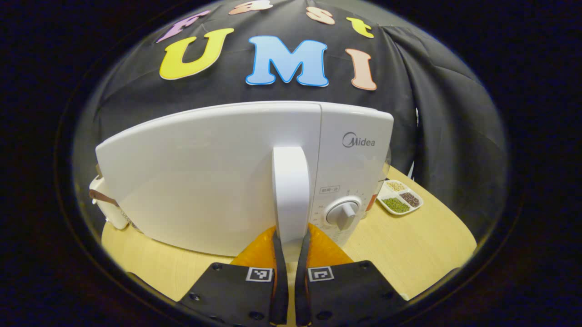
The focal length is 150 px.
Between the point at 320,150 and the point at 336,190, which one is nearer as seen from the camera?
the point at 320,150

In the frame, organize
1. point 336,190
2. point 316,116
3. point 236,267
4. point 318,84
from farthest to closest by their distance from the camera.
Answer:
1. point 318,84
2. point 336,190
3. point 316,116
4. point 236,267

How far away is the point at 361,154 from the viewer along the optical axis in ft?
0.390

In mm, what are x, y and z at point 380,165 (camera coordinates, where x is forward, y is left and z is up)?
(128, -92, 2)

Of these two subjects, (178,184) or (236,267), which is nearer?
(236,267)

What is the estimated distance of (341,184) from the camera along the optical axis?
0.131m

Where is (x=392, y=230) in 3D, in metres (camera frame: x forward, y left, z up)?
(0.259, -0.252, -0.178)

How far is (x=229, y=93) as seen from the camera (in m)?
0.481

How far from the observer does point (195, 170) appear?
106 mm

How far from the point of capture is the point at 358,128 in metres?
0.107

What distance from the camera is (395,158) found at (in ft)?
2.465

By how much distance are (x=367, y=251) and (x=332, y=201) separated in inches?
8.37

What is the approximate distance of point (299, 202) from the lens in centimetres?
9.1

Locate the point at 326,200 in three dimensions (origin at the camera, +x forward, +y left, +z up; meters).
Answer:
(0.138, -0.036, -0.038)

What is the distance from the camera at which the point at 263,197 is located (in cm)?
12.6

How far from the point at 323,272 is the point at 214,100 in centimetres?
64.9

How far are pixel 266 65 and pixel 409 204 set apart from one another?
2.547 feet

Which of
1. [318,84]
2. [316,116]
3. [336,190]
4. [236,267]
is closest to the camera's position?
[236,267]

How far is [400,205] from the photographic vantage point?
32.1 centimetres

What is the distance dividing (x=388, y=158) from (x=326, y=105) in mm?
213

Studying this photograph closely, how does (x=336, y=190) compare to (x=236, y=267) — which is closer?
(x=236, y=267)

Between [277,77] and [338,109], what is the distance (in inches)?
21.71

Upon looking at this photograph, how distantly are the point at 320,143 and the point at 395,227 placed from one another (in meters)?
0.349
